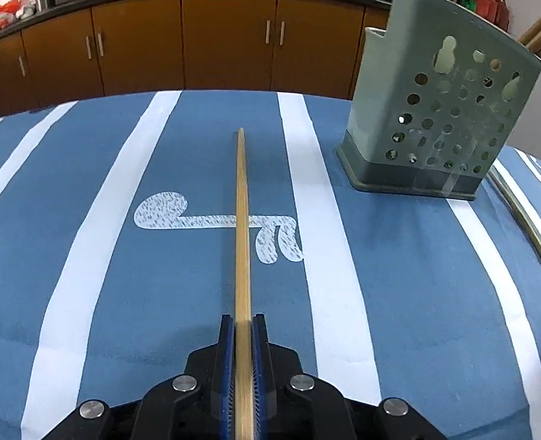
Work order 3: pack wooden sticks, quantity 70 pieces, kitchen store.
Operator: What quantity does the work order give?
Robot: 70 pieces
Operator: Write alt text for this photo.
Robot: A robot gripper is lined up with a thin wooden stick over a striped cloth, near a container full of holes.
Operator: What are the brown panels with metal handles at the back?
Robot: Cabinet doors
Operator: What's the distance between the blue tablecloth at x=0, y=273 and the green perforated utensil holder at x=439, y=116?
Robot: 29.2 centimetres
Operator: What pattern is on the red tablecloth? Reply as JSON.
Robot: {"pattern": "white stripes and a white printed motif", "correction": "the tablecloth is blue, not red"}
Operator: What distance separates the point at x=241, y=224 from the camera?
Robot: 16.4 centimetres
